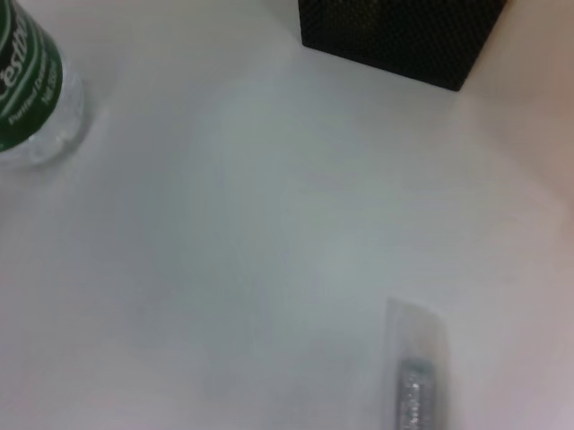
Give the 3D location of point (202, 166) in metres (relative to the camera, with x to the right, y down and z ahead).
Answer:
(-0.039, -0.021, 0.231)

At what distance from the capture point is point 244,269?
0.22 m

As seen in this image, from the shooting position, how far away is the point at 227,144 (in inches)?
9.15

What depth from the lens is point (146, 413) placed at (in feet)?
0.69

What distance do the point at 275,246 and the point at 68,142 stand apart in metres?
0.10

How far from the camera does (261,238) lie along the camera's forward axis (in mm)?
223

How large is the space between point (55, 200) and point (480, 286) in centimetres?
17.8

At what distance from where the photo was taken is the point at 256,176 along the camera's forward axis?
0.749ft

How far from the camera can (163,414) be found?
0.691ft

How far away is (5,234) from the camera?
0.23m

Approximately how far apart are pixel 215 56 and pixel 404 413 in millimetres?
167

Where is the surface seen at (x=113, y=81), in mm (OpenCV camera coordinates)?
(-80, -60, 242)

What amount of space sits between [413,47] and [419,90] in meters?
0.03

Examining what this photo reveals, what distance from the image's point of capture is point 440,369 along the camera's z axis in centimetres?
20.6

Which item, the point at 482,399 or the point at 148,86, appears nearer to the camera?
the point at 482,399

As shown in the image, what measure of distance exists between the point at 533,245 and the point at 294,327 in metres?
0.10

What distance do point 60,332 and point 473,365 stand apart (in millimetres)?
162

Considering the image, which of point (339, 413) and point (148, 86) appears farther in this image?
point (148, 86)

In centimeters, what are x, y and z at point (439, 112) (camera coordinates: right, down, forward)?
(6.1, -4.4, 22.9)

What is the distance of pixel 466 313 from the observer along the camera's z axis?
0.21 metres
